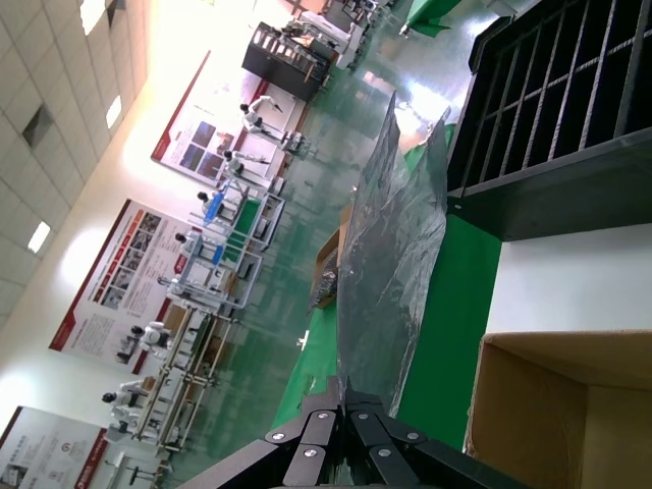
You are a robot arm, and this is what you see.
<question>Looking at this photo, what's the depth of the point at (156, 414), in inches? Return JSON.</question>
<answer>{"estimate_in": 238.3}</answer>
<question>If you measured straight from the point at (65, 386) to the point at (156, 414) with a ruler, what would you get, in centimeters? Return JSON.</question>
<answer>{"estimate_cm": 155.4}</answer>
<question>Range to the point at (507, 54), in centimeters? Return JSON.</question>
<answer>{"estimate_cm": 64.5}</answer>
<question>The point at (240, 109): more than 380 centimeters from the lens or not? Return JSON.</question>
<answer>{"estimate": true}</answer>
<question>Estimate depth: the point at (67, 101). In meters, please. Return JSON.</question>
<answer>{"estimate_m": 5.226}</answer>
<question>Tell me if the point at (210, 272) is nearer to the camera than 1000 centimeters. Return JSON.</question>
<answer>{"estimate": true}</answer>
